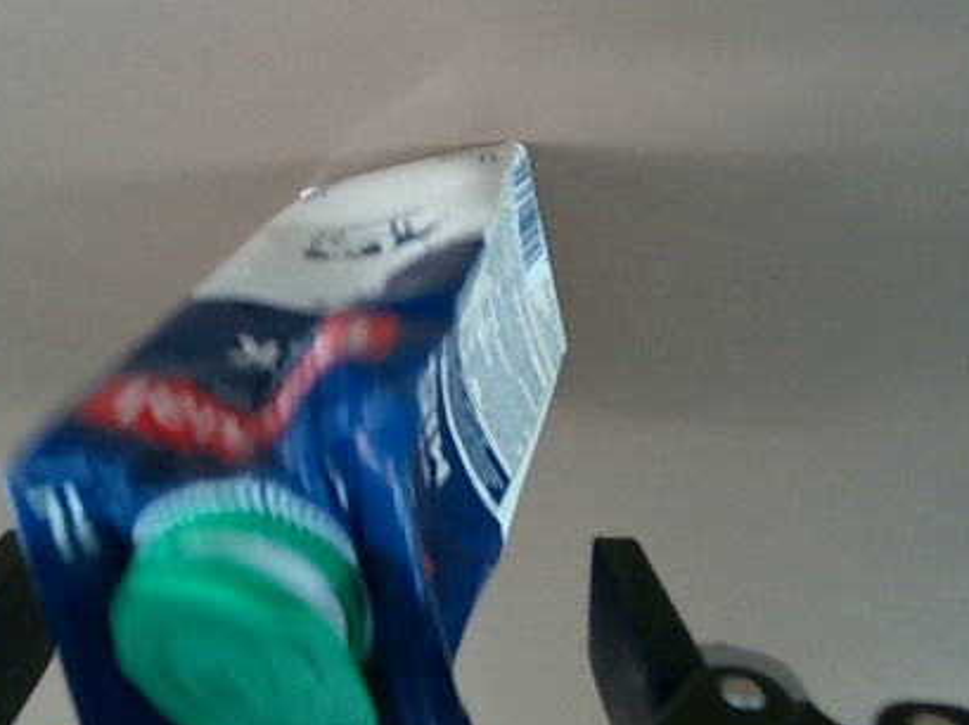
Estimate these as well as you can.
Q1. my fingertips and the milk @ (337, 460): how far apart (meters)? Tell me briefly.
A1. Straight-line range from the fingertips to the milk @ (337, 460): 0.035 m.

